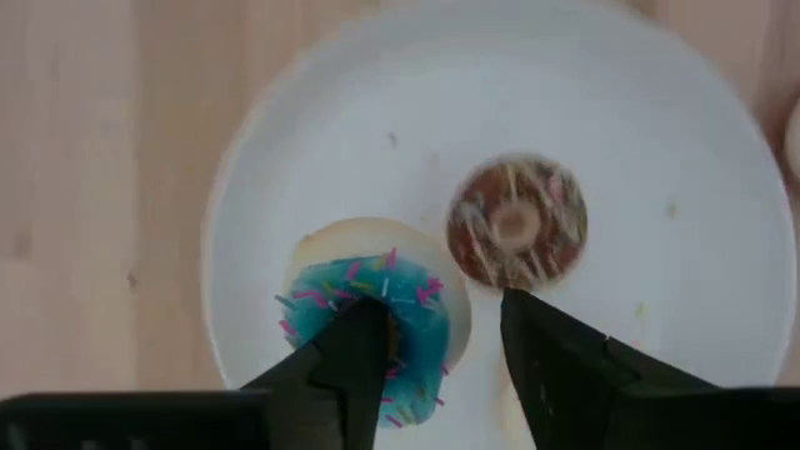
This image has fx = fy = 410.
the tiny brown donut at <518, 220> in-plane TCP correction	Right: 2.8 cm and up: 1.2 cm
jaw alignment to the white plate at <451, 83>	Right: 0.7 cm and up: 5.5 cm
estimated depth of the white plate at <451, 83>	14.4 cm
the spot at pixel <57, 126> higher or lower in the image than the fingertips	Higher
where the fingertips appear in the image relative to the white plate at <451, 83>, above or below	Below
